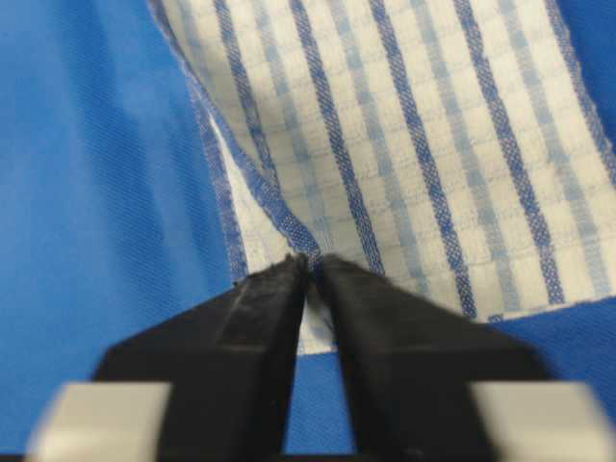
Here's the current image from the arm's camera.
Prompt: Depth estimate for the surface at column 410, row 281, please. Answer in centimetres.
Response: 20.7 cm or so.

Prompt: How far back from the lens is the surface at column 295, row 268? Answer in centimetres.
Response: Roughly 13.4 cm from the viewpoint.

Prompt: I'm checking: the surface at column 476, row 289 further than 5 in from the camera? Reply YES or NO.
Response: YES

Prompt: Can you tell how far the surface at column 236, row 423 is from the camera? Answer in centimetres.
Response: I'd estimate 7.7 cm.

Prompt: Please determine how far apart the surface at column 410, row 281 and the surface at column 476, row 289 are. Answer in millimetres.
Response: Just about 21 mm.

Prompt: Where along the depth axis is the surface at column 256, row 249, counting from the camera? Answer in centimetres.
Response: Roughly 21.7 cm.

